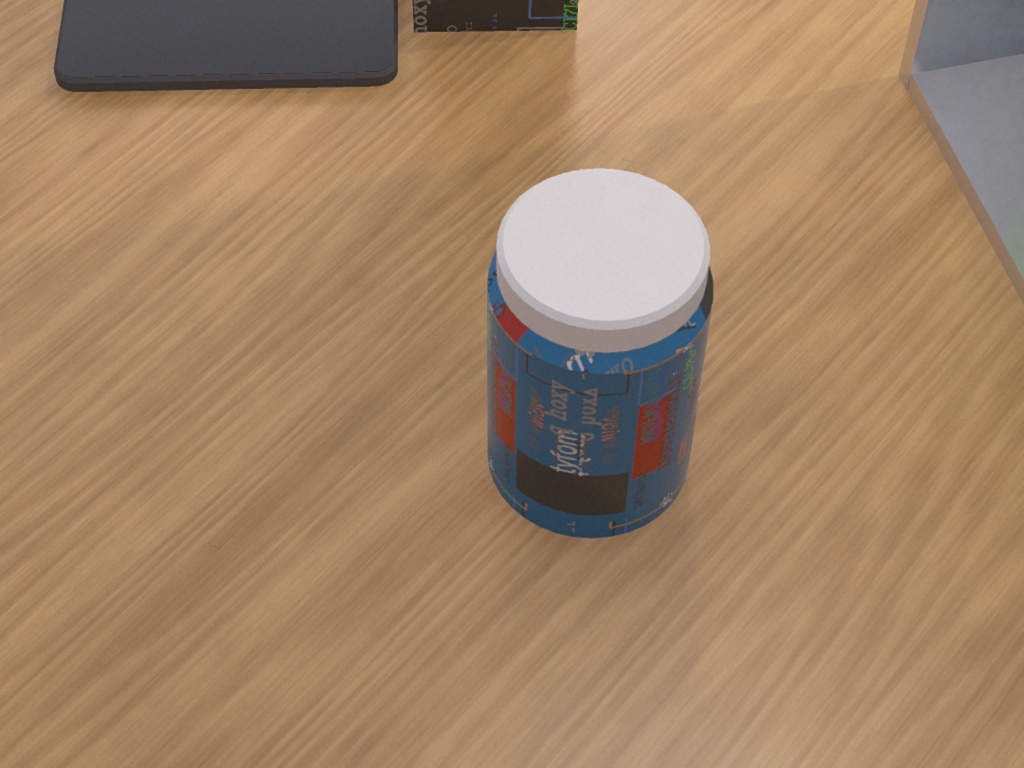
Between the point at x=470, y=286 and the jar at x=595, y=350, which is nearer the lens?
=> jar at x=595, y=350
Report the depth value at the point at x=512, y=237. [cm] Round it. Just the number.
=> 59
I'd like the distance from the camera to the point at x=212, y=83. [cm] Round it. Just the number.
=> 79
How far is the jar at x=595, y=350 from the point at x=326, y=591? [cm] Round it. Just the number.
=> 14
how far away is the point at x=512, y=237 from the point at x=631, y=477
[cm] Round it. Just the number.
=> 10
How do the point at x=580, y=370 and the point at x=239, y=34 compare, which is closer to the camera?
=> point at x=580, y=370
